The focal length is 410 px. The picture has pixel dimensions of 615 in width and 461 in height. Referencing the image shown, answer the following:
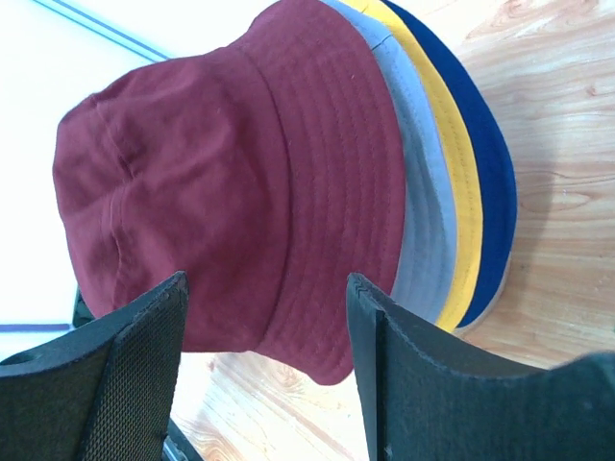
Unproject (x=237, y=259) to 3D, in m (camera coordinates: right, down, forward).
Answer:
(-0.033, 0.014, 0.196)

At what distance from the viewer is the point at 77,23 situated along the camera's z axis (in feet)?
2.713

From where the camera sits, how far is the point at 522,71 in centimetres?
34.9

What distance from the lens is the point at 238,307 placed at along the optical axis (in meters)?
0.202

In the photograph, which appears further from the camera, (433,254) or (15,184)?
(15,184)

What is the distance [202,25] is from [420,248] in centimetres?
75.3

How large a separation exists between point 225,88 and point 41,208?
2.554 feet

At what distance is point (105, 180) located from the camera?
0.656ft

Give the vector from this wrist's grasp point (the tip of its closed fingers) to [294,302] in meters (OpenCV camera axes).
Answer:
(0.007, 0.017, 0.057)

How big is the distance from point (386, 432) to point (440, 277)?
0.125 meters

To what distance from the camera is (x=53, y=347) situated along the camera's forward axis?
7.9cm

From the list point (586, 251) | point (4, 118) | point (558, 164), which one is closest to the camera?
point (586, 251)

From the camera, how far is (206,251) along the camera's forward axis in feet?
0.622

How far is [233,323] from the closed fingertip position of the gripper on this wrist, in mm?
66

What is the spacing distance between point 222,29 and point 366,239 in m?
0.729

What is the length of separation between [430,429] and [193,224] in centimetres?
14.8

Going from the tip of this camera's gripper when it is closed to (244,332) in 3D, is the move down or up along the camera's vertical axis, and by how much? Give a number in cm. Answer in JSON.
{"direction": "down", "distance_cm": 3.3}

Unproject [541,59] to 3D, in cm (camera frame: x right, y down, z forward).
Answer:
(18.8, -13.8, 33.9)

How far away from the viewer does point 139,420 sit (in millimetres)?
93

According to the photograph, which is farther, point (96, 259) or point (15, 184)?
point (15, 184)

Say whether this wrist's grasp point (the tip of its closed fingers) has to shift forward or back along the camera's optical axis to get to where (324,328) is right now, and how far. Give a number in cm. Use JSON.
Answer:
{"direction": "forward", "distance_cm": 5.9}

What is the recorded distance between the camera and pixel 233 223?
0.191 m

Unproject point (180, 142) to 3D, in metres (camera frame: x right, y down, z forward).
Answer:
(-0.061, -0.042, 0.194)

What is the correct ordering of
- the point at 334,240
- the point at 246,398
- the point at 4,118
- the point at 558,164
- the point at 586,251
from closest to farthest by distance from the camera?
the point at 334,240 < the point at 586,251 < the point at 558,164 < the point at 246,398 < the point at 4,118

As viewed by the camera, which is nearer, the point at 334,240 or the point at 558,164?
the point at 334,240

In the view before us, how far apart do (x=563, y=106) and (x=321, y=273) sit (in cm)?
24.3

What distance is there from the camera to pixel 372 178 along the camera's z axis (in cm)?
19.6
